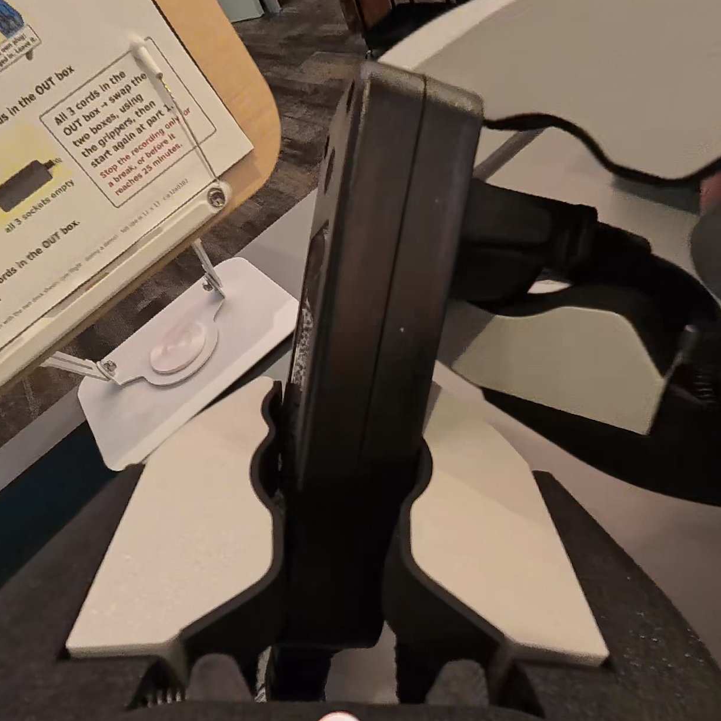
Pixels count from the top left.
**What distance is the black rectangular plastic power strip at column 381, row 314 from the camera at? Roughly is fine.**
89 mm

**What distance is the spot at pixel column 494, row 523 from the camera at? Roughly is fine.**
80 mm

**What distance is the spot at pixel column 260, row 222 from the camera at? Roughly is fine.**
1974 mm

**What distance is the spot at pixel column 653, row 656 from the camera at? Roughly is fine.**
59 mm

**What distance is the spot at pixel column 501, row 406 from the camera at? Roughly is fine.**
127 mm

